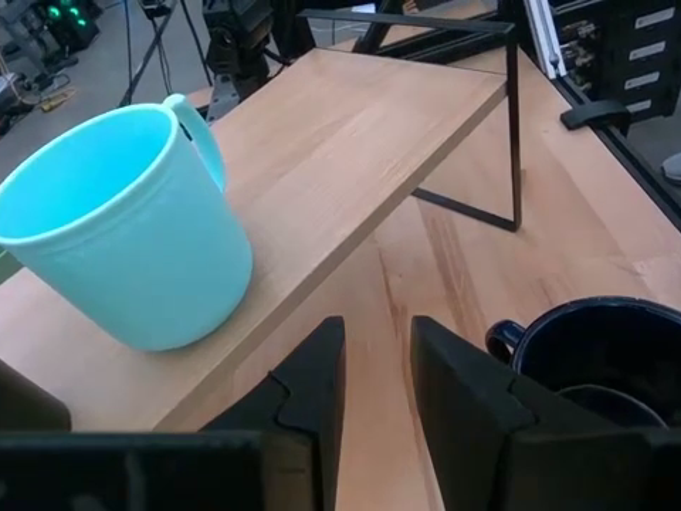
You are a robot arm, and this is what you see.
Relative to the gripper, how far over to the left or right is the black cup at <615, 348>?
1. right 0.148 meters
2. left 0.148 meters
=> 1
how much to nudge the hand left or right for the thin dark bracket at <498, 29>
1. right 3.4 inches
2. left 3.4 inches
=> 1
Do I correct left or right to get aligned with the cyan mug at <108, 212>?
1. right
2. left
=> 2
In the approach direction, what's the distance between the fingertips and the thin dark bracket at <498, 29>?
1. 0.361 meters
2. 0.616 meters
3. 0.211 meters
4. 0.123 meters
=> 3
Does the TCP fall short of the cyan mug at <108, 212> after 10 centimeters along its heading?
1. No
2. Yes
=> 1
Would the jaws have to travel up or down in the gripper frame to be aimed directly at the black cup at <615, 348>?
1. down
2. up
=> 1
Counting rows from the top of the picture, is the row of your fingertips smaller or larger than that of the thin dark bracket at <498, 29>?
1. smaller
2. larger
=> 2
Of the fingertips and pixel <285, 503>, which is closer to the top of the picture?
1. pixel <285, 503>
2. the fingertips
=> 2
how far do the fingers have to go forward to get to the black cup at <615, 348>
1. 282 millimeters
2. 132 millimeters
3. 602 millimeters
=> 2
